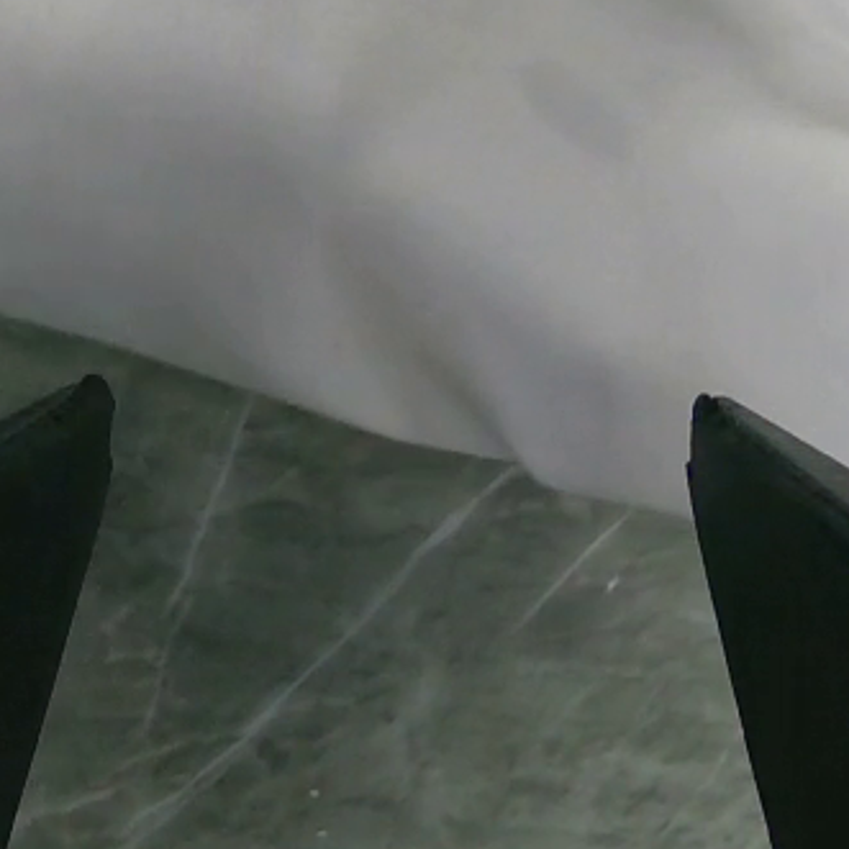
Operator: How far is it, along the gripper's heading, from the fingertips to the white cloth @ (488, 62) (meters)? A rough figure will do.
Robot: 0.07
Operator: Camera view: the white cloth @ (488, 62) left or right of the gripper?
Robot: right
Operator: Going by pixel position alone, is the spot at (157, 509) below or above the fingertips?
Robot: below
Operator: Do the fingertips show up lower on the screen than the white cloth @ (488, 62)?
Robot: yes
